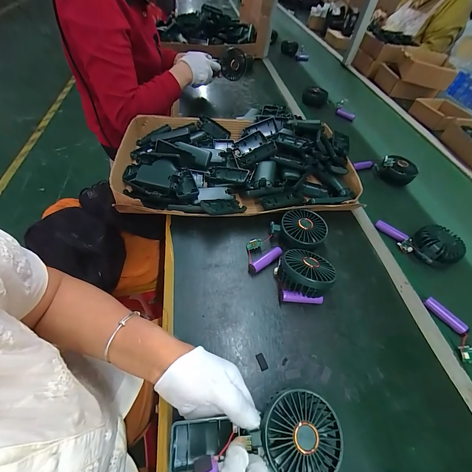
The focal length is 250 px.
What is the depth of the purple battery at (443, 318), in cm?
41.5
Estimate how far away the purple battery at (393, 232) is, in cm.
52.6
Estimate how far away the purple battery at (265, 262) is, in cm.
44.8
